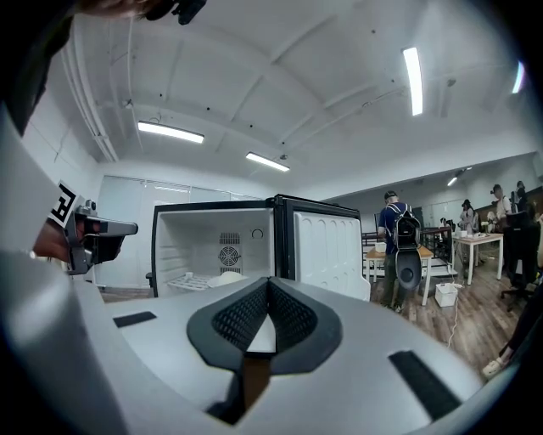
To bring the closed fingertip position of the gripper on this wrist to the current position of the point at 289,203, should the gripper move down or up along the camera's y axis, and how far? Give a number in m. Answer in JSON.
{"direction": "up", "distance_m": 0.080}

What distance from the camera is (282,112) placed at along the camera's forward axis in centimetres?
243.3

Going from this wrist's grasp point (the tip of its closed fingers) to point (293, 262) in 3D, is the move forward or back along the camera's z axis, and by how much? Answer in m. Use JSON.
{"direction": "forward", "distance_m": 0.164}

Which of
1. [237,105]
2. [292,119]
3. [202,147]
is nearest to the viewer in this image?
[237,105]

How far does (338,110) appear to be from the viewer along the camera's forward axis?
2231 millimetres

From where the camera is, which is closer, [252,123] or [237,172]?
[252,123]

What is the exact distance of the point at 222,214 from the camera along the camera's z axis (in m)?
0.36

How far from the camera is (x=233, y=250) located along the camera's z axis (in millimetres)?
519

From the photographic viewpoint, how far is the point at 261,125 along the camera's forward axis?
2.79m

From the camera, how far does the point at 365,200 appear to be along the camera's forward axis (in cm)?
336.3

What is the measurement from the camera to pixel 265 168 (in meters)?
4.27

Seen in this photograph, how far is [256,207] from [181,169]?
356.8 cm

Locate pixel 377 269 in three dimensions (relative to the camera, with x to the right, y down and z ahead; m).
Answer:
(2.464, 1.267, 2.342)

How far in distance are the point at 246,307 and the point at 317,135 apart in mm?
3827

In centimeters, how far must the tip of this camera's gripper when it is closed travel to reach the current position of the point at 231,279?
33.3

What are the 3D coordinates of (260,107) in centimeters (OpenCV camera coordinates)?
(-25.6, -232.9, 228.5)

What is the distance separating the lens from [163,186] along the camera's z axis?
2465 millimetres

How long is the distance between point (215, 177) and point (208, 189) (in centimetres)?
44.8

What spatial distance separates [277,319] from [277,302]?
1.6 centimetres

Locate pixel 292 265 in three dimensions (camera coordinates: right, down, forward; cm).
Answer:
(4.5, 11.0, 26.9)

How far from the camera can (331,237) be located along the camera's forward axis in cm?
37.1

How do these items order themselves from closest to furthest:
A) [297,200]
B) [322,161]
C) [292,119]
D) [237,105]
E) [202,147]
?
[297,200] < [237,105] < [292,119] < [202,147] < [322,161]

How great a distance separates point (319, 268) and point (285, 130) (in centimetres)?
355.1

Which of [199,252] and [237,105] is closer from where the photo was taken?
[199,252]

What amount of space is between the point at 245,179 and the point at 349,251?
13.162 feet

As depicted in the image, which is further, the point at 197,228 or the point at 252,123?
the point at 252,123

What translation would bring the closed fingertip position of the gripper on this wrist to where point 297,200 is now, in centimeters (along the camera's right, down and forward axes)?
(6.9, -8.8, 20.1)
